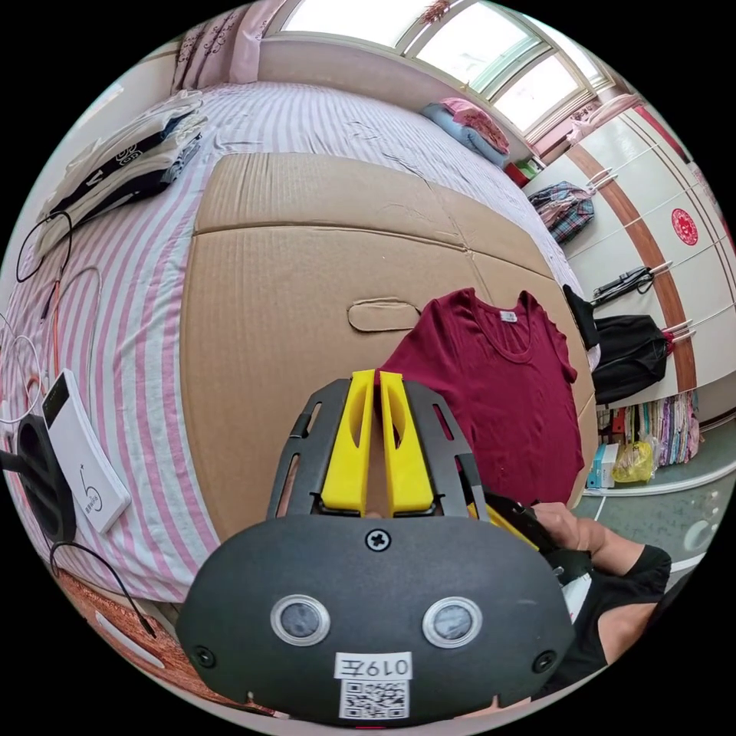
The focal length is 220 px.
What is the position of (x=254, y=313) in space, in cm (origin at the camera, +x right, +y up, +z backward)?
(-15.4, 7.9, -25.4)

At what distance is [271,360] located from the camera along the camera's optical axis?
0.251 m

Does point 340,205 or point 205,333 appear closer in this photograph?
point 205,333

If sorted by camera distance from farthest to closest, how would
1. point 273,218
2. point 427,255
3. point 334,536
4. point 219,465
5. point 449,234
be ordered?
point 449,234
point 427,255
point 273,218
point 219,465
point 334,536

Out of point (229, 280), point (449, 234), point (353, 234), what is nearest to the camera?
point (229, 280)

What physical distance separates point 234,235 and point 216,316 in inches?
5.87

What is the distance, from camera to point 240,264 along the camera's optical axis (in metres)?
0.259

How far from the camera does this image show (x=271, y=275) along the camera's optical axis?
274 mm

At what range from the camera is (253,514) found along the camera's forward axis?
198 millimetres

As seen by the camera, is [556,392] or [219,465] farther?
[556,392]

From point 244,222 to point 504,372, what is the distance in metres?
0.570

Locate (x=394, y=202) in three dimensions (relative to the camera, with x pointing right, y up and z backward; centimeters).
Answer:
(5.7, 41.1, -42.0)

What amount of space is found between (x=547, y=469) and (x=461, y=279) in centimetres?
52.7

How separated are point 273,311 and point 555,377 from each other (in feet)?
2.425

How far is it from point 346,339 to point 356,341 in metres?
0.014

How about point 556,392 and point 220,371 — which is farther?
point 556,392

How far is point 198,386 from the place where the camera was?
209 mm

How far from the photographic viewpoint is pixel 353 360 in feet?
0.960

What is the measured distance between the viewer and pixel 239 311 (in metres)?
0.247

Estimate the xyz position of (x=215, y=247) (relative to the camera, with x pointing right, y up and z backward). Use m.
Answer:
(-0.239, 0.195, -0.247)

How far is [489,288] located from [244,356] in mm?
554

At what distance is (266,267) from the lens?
27.4 cm

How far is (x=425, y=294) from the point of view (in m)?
0.379
